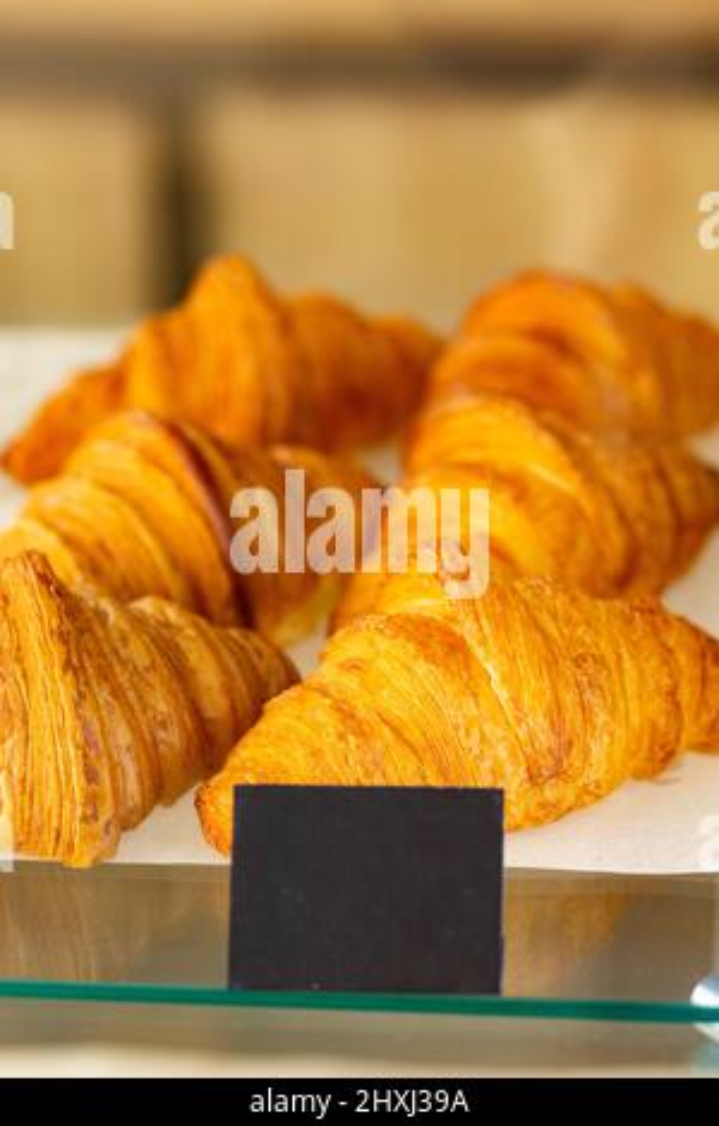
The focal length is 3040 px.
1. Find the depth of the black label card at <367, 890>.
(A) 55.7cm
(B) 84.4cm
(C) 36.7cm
B
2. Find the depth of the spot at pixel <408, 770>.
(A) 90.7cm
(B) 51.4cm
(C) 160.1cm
A
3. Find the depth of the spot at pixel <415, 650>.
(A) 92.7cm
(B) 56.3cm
A
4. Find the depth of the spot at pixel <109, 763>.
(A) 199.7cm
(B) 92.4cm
B
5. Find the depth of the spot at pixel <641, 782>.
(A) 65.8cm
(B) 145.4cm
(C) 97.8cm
C
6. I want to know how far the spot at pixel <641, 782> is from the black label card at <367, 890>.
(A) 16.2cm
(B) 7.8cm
A
